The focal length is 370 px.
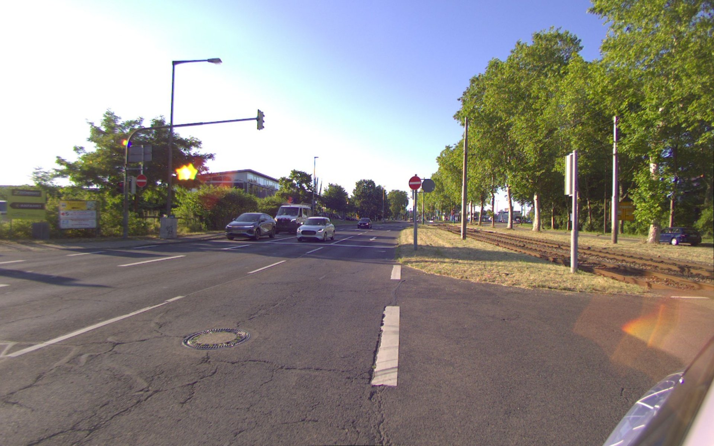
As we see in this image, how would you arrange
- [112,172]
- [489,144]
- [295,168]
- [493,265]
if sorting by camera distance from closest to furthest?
[493,265] < [112,172] < [489,144] < [295,168]

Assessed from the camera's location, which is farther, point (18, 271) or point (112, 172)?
point (112, 172)

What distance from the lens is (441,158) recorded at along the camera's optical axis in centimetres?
7862

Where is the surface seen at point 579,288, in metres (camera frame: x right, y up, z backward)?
(4.86, -1.45, -7.90)

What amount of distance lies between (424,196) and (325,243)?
60007mm

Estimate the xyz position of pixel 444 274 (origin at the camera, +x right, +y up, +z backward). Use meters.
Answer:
(2.51, -1.44, -9.98)

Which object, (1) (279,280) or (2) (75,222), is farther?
(2) (75,222)

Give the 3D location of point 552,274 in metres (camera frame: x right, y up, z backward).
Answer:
(5.01, -1.33, -9.26)

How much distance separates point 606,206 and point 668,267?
66275 mm

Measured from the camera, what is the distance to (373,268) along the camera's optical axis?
35.6ft

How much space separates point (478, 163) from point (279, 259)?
159 feet

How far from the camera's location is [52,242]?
15405 mm

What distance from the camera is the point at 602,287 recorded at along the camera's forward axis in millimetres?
7900

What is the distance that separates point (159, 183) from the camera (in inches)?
972

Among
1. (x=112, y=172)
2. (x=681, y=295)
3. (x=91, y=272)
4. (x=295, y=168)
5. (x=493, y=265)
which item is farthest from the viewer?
(x=295, y=168)

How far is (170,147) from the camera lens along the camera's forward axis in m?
21.5

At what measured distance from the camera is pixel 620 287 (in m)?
7.91

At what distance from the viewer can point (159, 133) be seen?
21.9 metres

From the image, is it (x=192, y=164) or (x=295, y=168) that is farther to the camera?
(x=295, y=168)

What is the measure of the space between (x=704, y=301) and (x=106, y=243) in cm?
1955

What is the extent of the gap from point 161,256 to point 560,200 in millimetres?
84334

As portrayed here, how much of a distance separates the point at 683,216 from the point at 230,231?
57.5 metres

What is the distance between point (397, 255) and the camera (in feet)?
46.0
